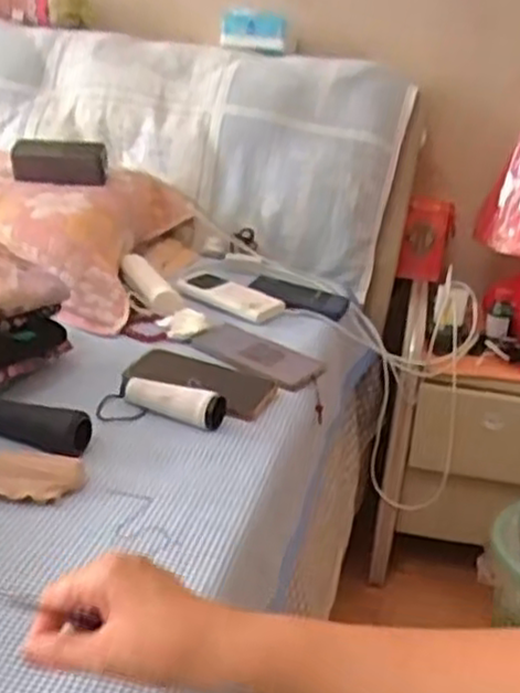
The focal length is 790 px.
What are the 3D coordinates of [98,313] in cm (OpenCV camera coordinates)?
(-20.3, -4.0, 100.5)

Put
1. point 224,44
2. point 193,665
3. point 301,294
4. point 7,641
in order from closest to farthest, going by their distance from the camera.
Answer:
point 193,665 < point 7,641 < point 301,294 < point 224,44

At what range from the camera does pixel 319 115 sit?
54.58 inches

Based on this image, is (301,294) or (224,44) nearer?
(301,294)

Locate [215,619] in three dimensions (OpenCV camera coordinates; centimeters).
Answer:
(-2.4, 14.9, 41.9)

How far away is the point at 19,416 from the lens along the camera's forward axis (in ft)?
2.459

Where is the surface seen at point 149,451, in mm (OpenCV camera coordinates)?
(-109, 105, 778)

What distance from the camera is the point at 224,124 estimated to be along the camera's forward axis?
4.310ft

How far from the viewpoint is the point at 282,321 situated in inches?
42.30

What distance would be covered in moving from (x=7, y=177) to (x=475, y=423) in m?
0.780

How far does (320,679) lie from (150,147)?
3.586 feet

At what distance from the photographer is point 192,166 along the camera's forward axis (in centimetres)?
134.3

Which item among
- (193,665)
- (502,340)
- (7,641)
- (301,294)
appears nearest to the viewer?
(193,665)

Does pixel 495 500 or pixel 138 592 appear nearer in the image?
pixel 138 592

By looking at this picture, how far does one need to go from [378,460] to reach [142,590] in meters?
0.932

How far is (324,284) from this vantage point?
3.941 feet

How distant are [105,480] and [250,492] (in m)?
0.134

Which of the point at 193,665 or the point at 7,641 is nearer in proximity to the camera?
the point at 193,665

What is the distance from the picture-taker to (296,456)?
87.3cm

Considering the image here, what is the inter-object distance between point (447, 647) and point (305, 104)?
112.1 cm

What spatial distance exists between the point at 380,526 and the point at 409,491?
0.090 meters

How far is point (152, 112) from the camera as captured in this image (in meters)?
1.349

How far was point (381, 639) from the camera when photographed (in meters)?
0.410
